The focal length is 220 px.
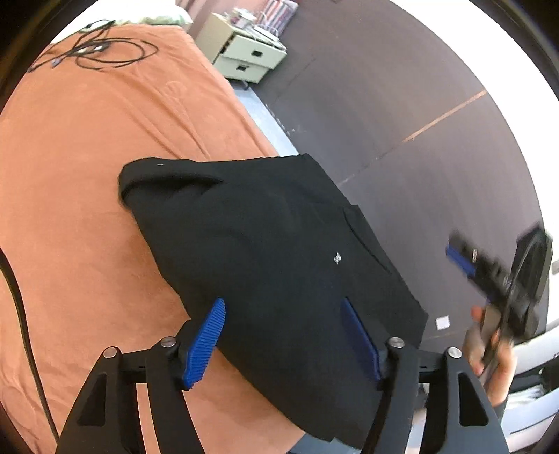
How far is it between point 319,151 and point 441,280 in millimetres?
1033

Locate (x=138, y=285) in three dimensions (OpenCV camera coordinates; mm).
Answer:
(-133, 41, 166)

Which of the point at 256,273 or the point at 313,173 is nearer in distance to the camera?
the point at 256,273

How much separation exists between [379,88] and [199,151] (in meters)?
0.980

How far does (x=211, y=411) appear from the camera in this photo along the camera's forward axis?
0.158 m

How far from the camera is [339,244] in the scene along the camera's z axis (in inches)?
12.00

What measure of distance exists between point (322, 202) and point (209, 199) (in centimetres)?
18.0

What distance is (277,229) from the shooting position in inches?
9.89

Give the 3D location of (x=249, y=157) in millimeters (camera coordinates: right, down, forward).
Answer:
(-50, -134, 322)

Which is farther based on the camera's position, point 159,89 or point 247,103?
point 247,103

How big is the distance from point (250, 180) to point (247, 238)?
8.8 cm

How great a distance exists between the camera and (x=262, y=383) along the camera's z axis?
194 mm

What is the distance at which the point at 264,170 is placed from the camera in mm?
290

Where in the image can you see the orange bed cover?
[87, 157]

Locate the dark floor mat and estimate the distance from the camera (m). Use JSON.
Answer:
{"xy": [402, 122], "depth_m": 0.773}

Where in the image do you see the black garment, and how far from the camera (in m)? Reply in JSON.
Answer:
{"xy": [266, 244], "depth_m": 0.233}

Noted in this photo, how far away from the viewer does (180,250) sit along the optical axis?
18.6cm

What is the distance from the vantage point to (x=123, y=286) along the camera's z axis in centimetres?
15.5

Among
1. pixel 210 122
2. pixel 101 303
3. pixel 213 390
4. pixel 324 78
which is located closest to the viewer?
pixel 101 303

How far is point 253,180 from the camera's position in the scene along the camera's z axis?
26.8 centimetres
